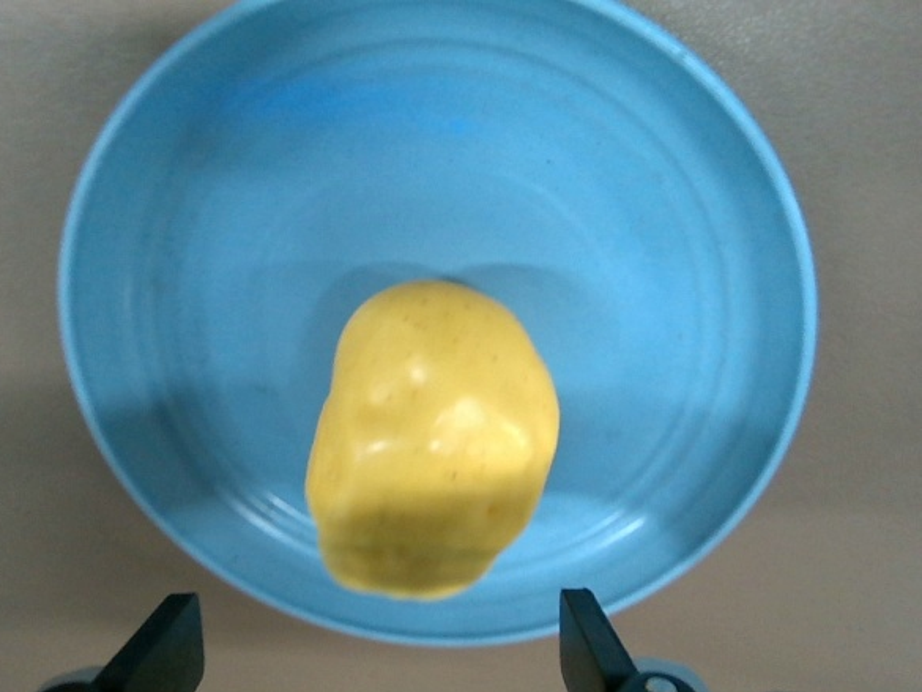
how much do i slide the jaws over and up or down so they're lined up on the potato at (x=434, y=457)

Roughly 1.4 cm to the right and 4.3 cm up.

